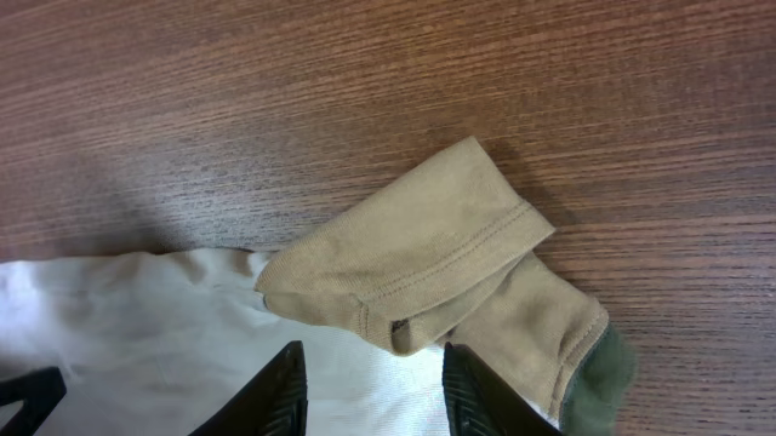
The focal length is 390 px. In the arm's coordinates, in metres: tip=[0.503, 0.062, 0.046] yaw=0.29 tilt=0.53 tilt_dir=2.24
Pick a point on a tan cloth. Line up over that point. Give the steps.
Tan cloth: pixel (416, 273)
Going straight down, the gripper lands at: (412, 321)
Error right in the image ≈ 0.002 m
Error up in the image ≈ 0.017 m
Image right, in the arm's axes = (cos(yaw), sin(yaw)) = (cos(0.29), sin(0.29)) = (0.958, 0.286)
Image up, in the arm's axes = (-sin(yaw), cos(yaw)) = (-0.286, 0.958)
Move = error right × image right + error up × image up = 0.002 × (0.958, 0.286) + 0.017 × (-0.286, 0.958) = (-0.003, 0.017) m
Target = tip + move = (0.503, 0.062) + (-0.003, 0.017) = (0.500, 0.079) m
Length of the move = √((-0.003)² + 0.017²) = 0.017 m
Lined up before moving (within 0.02 m)? 0.017 < 0.02, so yes
